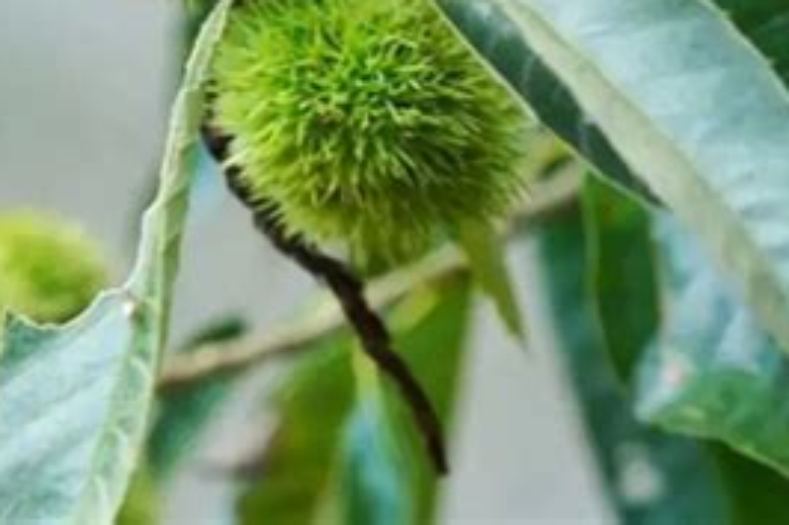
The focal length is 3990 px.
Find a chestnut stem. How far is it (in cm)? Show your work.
Location: (342, 295)
Edge pixels: (206, 123), (446, 473)
Apparent size = √((446 - 206)² + (473 - 123)²) = 424 px
Physical size ≈ 8.0 cm
Distance from the camera = focal length · physical size / apparent size = 3990 · 8.0 / 424 = 75.3 cm
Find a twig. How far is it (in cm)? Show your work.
Location: (333, 315)
Edge pixels: (161, 387), (573, 194)
Apparent size = √((573 - 161)² + (387 - 194)²) = 455 px
Physical size ≈ 10.3 cm
Distance from the camera = focal length · physical size / apparent size = 3990 · 10.3 / 455 = 90.3 cm
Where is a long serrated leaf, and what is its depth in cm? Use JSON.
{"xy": [659, 84], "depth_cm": 65.4}
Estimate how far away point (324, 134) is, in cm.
72.0
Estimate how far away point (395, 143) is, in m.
0.718
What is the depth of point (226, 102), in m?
0.729
